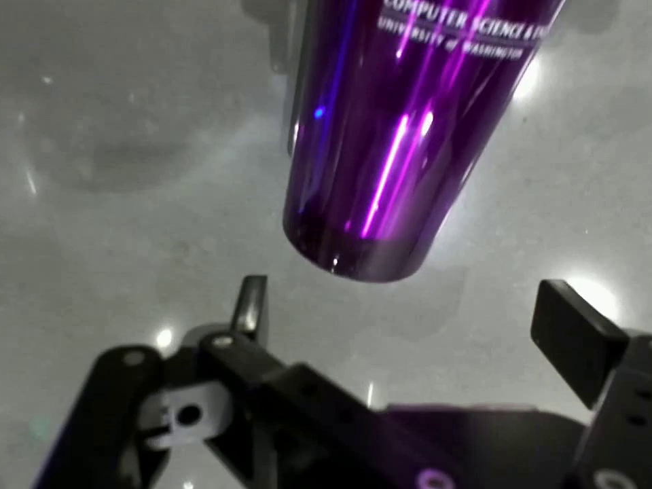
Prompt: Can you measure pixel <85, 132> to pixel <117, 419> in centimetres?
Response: 21.3

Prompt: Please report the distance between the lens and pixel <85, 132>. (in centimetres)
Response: 25.8

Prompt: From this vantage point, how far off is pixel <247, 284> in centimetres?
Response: 14.6

